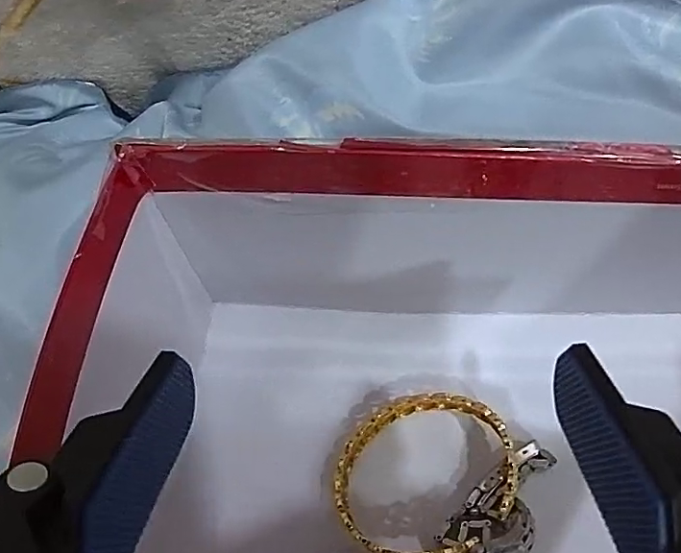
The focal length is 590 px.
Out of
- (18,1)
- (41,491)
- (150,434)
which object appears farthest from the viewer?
(18,1)

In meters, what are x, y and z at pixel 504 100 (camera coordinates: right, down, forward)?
(0.067, -0.071, 0.226)

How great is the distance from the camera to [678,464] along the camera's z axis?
0.250 feet

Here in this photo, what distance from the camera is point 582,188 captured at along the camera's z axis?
145 mm

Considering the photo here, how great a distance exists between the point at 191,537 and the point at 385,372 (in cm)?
9.0

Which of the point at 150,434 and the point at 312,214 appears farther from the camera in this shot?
the point at 312,214

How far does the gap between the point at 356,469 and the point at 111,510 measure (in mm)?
120

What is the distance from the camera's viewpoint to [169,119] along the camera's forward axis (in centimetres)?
26.1

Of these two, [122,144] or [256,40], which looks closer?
[122,144]

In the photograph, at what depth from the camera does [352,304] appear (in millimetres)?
214

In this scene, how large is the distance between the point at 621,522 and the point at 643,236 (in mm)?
104

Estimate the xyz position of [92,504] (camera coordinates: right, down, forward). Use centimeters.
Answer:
(-3.6, 3.4, 7.6)

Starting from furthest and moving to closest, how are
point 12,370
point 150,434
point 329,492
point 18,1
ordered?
point 18,1
point 12,370
point 329,492
point 150,434

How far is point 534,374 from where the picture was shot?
200mm

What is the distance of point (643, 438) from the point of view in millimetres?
83

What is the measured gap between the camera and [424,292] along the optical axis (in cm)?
20.0

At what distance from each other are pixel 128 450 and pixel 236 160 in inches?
3.43

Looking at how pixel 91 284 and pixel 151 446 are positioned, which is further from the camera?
pixel 91 284

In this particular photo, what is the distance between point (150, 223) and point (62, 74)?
184 millimetres

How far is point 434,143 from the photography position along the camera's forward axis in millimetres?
143

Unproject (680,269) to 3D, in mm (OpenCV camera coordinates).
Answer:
(112, 1, 173)

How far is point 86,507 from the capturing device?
75 millimetres

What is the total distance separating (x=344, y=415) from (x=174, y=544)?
7.5 cm
